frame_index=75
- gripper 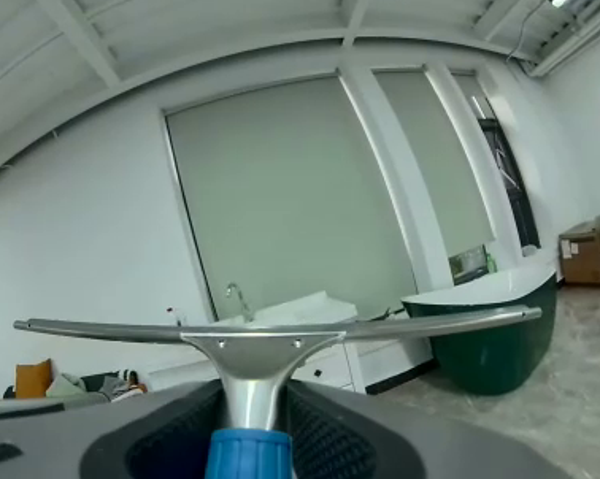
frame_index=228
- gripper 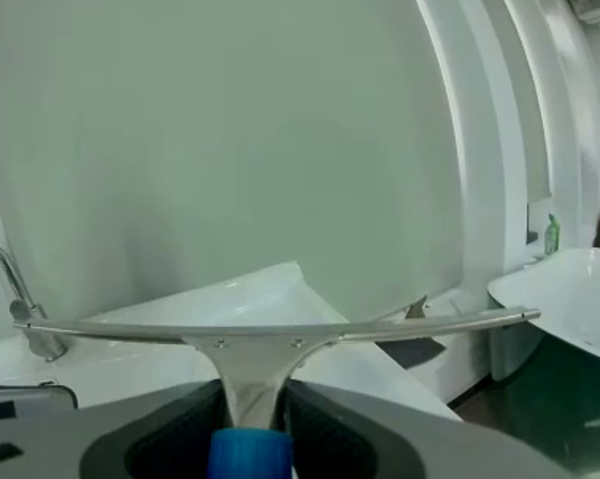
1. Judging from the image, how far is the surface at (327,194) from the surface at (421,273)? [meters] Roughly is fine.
The surface at (327,194) and the surface at (421,273) sit about 0.5 m from each other.
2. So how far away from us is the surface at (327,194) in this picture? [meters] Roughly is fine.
The camera is separated from the surface at (327,194) by 0.7 m.
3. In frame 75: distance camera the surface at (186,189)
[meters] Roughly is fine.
Measured from the camera, the surface at (186,189) is 1.7 m away.
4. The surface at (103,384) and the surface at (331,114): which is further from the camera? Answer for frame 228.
When the surface at (103,384) and the surface at (331,114) are compared by camera distance, the farther is the surface at (331,114).
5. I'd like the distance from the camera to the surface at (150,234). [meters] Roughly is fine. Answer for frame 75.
From where the picture was taken, the surface at (150,234) is about 1.5 m away.
